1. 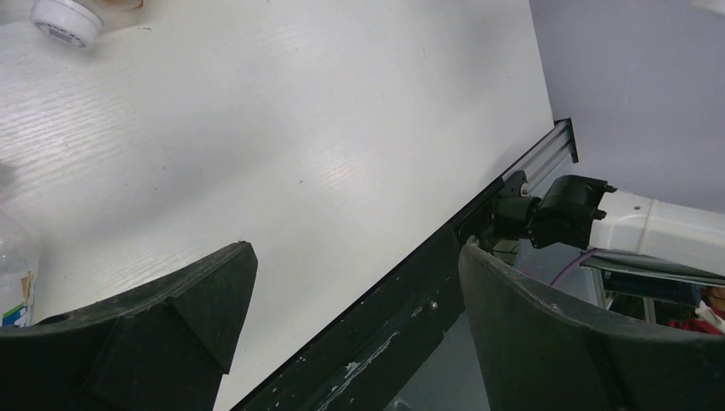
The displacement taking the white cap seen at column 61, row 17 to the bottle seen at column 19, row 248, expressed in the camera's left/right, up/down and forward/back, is 1.6 cm left, 13.0 cm down and 0.9 cm back.
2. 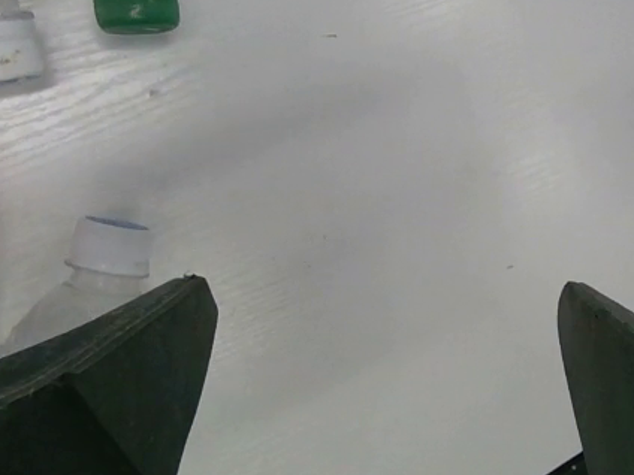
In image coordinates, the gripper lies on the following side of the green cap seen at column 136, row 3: right.
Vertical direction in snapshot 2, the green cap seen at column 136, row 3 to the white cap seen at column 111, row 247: down.
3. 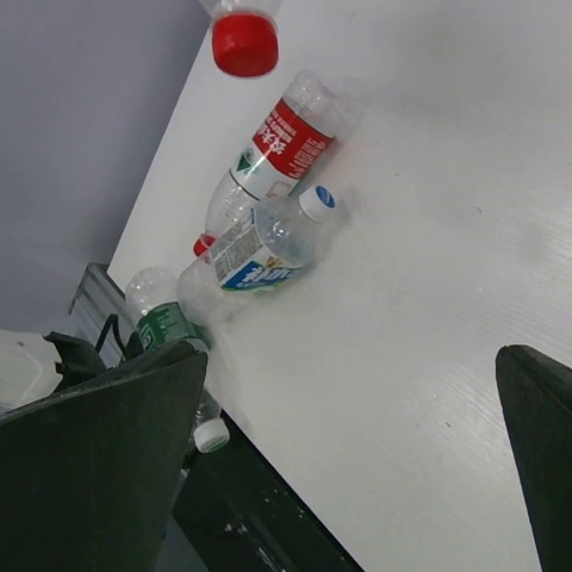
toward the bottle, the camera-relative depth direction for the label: closer
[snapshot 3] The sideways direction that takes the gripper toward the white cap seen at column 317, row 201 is left.
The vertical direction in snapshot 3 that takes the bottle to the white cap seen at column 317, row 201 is down.
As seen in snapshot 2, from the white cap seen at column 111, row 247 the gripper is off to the right.
